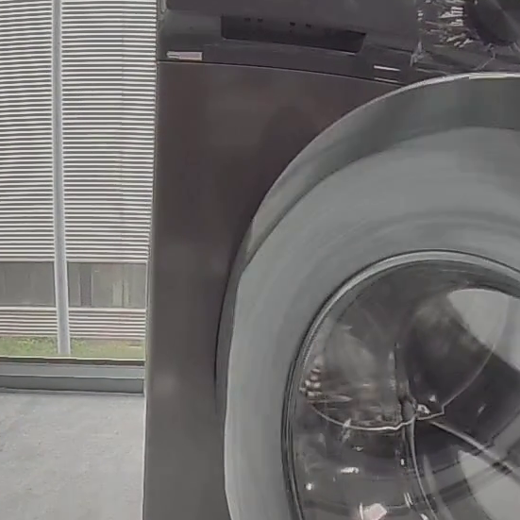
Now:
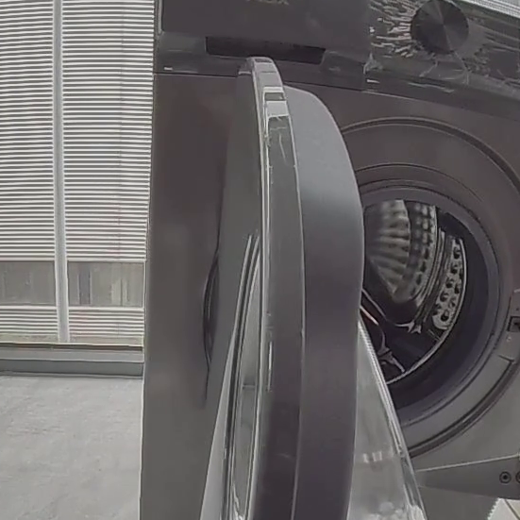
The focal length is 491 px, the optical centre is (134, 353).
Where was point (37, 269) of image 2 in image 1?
[37, 269]
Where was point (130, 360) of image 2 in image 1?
[129, 376]
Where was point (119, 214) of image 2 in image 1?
[121, 214]
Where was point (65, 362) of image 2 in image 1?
[63, 379]
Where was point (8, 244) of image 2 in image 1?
[1, 253]
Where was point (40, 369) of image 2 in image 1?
[36, 385]
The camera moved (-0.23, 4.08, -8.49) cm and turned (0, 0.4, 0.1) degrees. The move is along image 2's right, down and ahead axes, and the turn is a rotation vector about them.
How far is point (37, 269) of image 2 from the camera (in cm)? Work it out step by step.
Match in image 1: (37, 269)
Lens distortion: small
Without the rotation = (37, 269) rotated by (0, -0.4, -0.1) degrees = (33, 269)
Disparity in x = 33 − 37 = -4 px, too small to triangulate
Depth by eye ≈ 133.7 cm
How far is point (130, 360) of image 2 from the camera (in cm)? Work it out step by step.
Match in image 1: (129, 376)
Lens distortion: small
Without the rotation = (129, 376) rotated by (0, -0.4, -0.1) degrees = (126, 376)
Disparity in y = 376 − 360 = 16 px
Pixels from centre = 376 − 353 = 23 px
Depth = (focal length × move down − pixels from centre × move ahead) ÷ disparity = (491 × 4.08 − 23 × (-8.49)) ÷ 16 = (2003.28 − (-195.27)) ÷ 16 = 2198.55 ÷ 16 = 137.4 cm
